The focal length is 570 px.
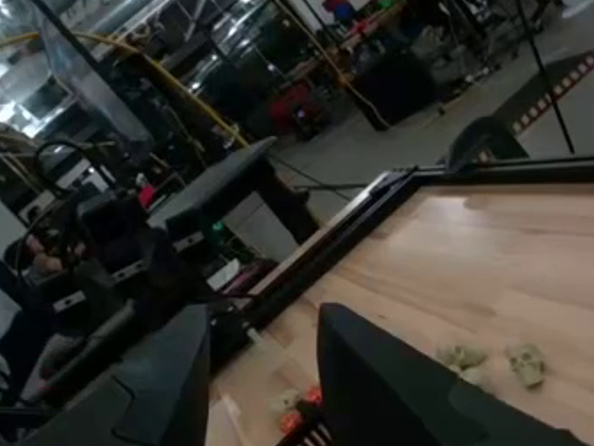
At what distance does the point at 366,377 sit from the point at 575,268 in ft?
1.381

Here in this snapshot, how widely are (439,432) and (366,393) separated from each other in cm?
2.1

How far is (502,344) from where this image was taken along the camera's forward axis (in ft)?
1.434

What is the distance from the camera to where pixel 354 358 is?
3.59 inches

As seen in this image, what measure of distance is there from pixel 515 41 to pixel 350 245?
3446mm

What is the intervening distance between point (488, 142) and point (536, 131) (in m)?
2.019

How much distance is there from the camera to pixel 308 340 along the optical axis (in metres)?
0.650

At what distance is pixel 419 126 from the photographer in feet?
11.345

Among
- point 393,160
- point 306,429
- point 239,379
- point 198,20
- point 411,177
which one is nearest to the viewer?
point 306,429

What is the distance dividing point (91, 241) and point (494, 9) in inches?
148.44

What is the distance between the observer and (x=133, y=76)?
1119 millimetres

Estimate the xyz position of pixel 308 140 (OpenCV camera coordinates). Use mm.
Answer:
(75, -658, 4690)

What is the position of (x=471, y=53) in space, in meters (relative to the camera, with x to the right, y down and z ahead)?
(1.080, -1.067, 3.834)

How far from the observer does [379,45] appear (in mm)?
3890

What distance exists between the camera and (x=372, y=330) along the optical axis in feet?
0.298

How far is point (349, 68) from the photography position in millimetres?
3973

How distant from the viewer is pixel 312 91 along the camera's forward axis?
424.3 cm

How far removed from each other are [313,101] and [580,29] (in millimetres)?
1706

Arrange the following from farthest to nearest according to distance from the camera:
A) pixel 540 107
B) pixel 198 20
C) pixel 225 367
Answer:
pixel 198 20
pixel 540 107
pixel 225 367

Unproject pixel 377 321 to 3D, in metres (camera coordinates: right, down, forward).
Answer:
(0.077, 0.097, 0.588)

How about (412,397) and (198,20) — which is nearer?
(412,397)

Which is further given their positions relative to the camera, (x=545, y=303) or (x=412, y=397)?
(x=545, y=303)
